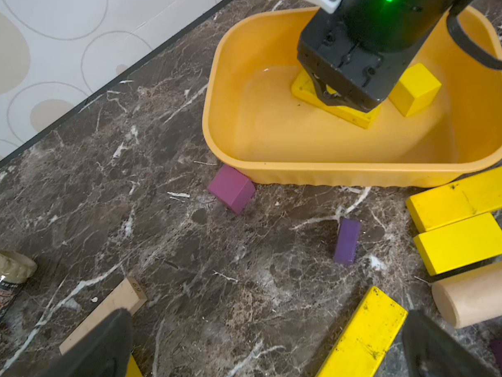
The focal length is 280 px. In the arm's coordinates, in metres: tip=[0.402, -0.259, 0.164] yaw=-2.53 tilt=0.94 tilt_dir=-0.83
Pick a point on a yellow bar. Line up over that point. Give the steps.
Yellow bar: at (345, 374)
Going straight down, the gripper lands at: (299, 317)
Error right in the image ≈ 0.032 m
Error up in the image ≈ -0.034 m
Image right, in the arm's axes = (cos(yaw), sin(yaw)) = (cos(-2.53), sin(-2.53)) = (-0.819, -0.574)
Image up, in the arm's axes = (-sin(yaw), cos(yaw)) = (0.574, -0.819)
Move = error right * image right + error up * image up = 0.032 * (-0.819, -0.574) + (-0.034) * (0.574, -0.819) = (-0.046, 0.009) m
Target = tip + move = (0.402, -0.259) + (-0.046, 0.009) = (0.356, -0.250) m
Distance to move = sqrt((-0.046)^2 + 0.009^2) = 0.047 m
Already lined up (within 0.02 m)? 0.047 >= 0.02, so no
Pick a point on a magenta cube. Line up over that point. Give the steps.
Magenta cube: at (230, 186)
Going straight down, the gripper lands at: (299, 317)
Error right in the image ≈ -0.054 m
Error up in the image ≈ 0.102 m
Image right, in the arm's axes = (cos(yaw), sin(yaw)) = (cos(-2.53), sin(-2.53)) = (-0.819, -0.574)
Image up, in the arm's axes = (-sin(yaw), cos(yaw)) = (0.574, -0.819)
Move = error right * image right + error up * image up = -0.054 * (-0.819, -0.574) + 0.102 * (0.574, -0.819) = (0.103, -0.053) m
Target = tip + move = (0.402, -0.259) + (0.103, -0.053) = (0.505, -0.312) m
Distance to move = sqrt(0.103^2 + (-0.053)^2) = 0.116 m
Already lined up (within 0.02 m)? 0.116 >= 0.02, so no
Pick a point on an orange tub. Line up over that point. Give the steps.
Orange tub: at (269, 134)
Going straight down, the gripper lands at: (299, 317)
Error right in the image ≈ -0.022 m
Error up in the image ≈ 0.165 m
Image right, in the arm's axes = (cos(yaw), sin(yaw)) = (cos(-2.53), sin(-2.53)) = (-0.819, -0.574)
Image up, in the arm's axes = (-sin(yaw), cos(yaw)) = (0.574, -0.819)
Move = error right * image right + error up * image up = -0.022 * (-0.819, -0.574) + 0.165 * (0.574, -0.819) = (0.113, -0.123) m
Target = tip + move = (0.402, -0.259) + (0.113, -0.123) = (0.515, -0.382) m
Distance to move = sqrt(0.113^2 + (-0.123)^2) = 0.167 m
Already lined up (within 0.02 m)? 0.167 >= 0.02, so no
